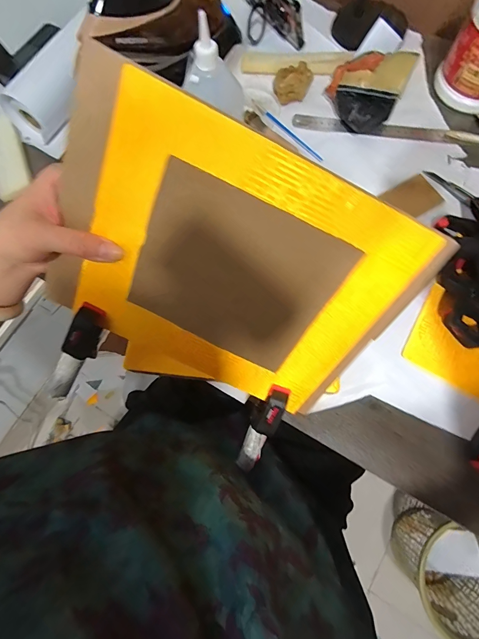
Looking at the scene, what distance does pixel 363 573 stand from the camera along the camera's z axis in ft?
3.067

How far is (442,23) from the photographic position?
0.604 metres

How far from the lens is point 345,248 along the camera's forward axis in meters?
0.243

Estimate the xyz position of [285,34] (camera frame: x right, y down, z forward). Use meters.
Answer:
(0.079, -0.494, 0.574)

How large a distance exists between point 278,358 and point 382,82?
44.6 centimetres

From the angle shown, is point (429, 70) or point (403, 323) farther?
point (429, 70)

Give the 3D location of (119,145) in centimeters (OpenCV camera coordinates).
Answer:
(-8.5, -12.3, 23.4)

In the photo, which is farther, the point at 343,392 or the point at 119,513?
the point at 343,392

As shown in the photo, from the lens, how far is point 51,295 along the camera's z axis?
30.5 cm

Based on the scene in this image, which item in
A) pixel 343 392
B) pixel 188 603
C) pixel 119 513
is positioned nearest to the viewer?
pixel 188 603

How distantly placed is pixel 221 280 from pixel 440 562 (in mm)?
1144

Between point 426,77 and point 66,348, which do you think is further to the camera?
point 426,77

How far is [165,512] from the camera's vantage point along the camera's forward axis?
24.1 cm

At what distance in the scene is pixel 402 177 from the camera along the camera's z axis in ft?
1.631

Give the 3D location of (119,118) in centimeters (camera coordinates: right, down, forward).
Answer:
(-8.0, -13.5, 22.2)

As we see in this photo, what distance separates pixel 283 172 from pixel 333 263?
0.245 ft

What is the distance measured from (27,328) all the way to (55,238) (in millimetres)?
688

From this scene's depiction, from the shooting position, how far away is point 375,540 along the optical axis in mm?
952

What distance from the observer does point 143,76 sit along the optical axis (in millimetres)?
210

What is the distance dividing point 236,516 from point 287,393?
0.119 metres

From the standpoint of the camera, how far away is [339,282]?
0.255 meters

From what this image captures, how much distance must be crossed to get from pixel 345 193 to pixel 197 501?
0.254m

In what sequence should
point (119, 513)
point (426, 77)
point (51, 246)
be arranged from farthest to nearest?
point (426, 77) → point (51, 246) → point (119, 513)
